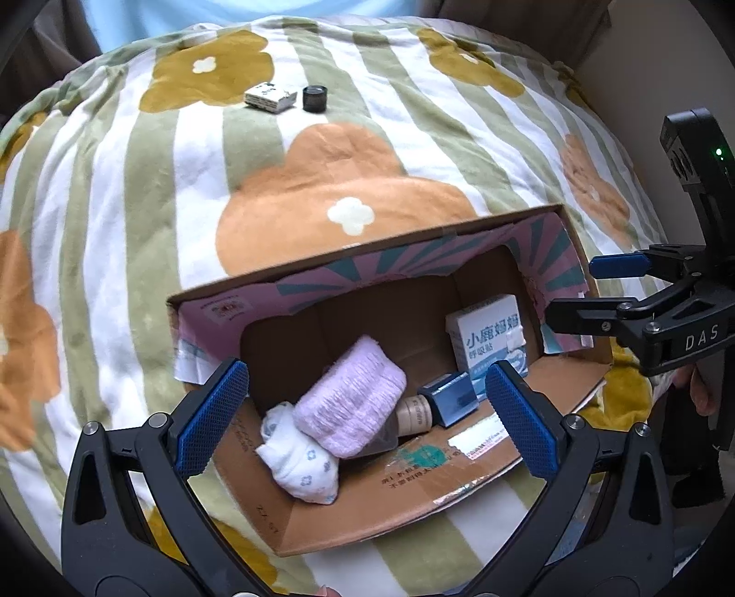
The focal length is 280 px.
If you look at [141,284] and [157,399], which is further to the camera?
[141,284]

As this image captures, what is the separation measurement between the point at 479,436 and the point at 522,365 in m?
0.09

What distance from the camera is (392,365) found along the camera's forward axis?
0.20 metres

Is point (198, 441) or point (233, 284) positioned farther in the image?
point (233, 284)

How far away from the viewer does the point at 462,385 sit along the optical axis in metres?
0.23

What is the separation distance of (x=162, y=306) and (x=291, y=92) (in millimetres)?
314

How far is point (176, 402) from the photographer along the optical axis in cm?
19.2

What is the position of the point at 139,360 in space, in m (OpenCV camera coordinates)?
(-0.222, 0.075, 0.201)

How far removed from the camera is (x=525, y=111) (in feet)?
1.43

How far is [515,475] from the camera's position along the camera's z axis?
0.667 feet

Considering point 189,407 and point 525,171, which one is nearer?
point 189,407

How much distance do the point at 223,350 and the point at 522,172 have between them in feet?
1.40

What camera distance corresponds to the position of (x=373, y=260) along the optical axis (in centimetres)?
18.0

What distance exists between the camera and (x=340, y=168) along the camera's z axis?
317mm

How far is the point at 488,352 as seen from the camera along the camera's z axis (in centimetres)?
23.1

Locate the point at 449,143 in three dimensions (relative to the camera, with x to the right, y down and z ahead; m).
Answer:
(0.116, -0.198, 0.358)

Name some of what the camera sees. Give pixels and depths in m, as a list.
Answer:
- white flowered cloth roll [298, 459]: 0.161 m
- striped flower blanket [321, 183]: 0.307 m
- beige bottle [413, 415]: 0.212 m
- lilac rolled towel [351, 397]: 0.171 m
- open cardboard box [459, 464]: 0.165 m
- small blue box [453, 397]: 0.219 m

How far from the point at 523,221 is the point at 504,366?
0.533 ft
